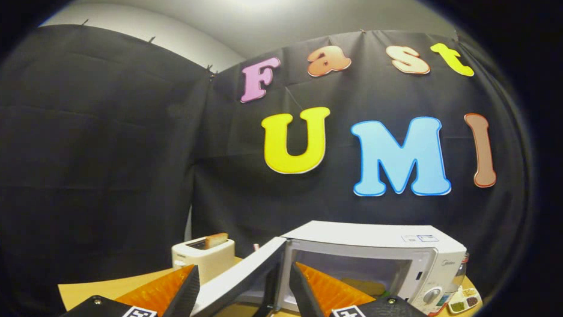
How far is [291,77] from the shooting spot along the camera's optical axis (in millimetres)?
913

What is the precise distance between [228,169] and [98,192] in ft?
2.110

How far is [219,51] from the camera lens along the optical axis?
1.972 meters

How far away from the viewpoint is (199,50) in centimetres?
172.0

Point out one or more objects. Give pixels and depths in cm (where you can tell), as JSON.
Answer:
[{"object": "microwave door", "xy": [235, 308]}, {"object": "toaster", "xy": [203, 254], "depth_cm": 42.4}]

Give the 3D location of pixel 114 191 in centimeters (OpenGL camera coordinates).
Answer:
(-75.4, -14.0, -64.8)

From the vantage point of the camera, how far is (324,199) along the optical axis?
2.210 feet

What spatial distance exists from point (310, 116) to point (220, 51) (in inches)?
77.35

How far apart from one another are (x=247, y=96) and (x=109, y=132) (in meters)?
0.736

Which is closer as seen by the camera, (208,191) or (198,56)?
(208,191)

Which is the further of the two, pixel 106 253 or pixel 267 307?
pixel 106 253

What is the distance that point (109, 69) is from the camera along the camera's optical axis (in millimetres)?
624

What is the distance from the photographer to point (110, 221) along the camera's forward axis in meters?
0.597

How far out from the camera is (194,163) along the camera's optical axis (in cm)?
104.4

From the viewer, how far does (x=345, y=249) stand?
1.060ft

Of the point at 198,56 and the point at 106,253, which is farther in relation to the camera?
the point at 198,56

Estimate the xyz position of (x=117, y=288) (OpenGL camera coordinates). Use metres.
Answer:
(-0.453, -0.406, -0.282)

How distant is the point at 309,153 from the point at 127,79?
3.340 ft
